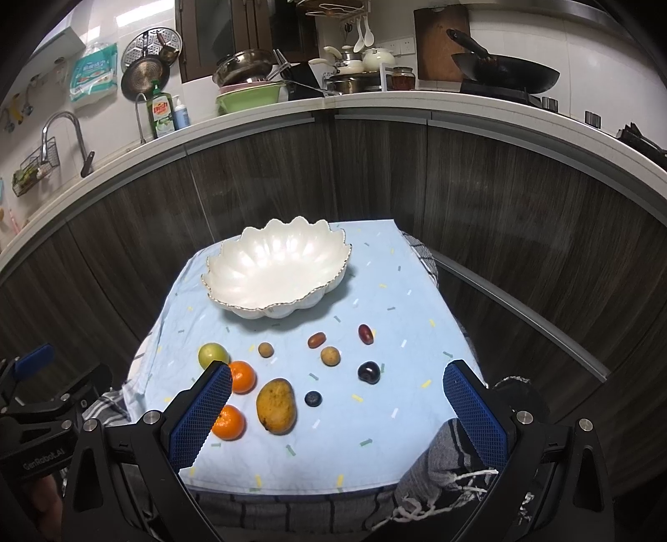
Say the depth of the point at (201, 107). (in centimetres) 81.2cm
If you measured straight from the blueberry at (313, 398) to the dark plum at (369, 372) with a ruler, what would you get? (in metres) 0.079m
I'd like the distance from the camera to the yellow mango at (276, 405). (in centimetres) 27.5cm
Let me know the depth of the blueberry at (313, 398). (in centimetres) 30.3cm
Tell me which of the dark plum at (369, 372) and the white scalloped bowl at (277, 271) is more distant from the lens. the white scalloped bowl
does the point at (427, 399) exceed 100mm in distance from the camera yep
